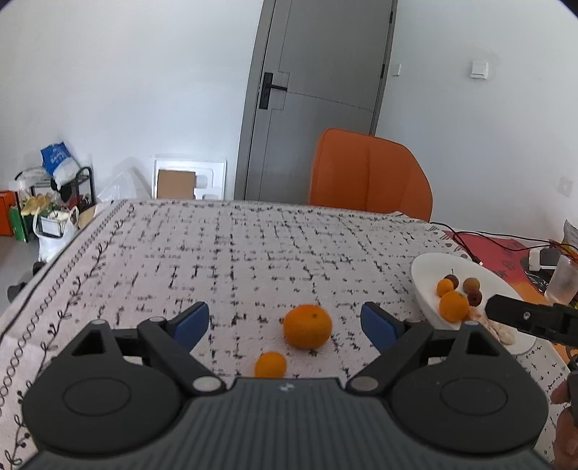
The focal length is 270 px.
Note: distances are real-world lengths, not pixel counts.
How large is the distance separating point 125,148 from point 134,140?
0.272 ft

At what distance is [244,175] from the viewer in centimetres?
164.9

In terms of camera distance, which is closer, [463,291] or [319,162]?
[463,291]

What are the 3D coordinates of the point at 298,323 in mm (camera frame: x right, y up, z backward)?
(9, -66, -209)

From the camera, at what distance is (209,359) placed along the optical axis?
0.195 meters

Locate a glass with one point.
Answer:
[561, 282]

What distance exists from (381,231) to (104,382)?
47.3 cm

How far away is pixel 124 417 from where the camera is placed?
0.041 m

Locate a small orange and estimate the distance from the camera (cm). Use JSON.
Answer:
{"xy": [271, 363], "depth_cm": 18.2}

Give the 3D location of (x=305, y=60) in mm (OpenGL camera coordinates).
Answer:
(110, 1098, -1356)

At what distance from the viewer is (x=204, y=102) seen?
139.3cm

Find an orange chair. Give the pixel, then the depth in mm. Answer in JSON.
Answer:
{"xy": [367, 174], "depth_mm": 815}

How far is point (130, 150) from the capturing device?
1.419m

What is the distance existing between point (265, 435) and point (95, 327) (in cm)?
7.3

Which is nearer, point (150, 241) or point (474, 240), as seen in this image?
point (150, 241)

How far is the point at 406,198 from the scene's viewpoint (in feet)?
2.733

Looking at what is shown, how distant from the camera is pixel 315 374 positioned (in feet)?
0.654

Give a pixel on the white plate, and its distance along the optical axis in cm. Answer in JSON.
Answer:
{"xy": [430, 268], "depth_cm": 33.2}

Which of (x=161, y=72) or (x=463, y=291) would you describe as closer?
(x=463, y=291)

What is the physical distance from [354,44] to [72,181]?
1.973 meters

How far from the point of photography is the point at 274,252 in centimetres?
35.0
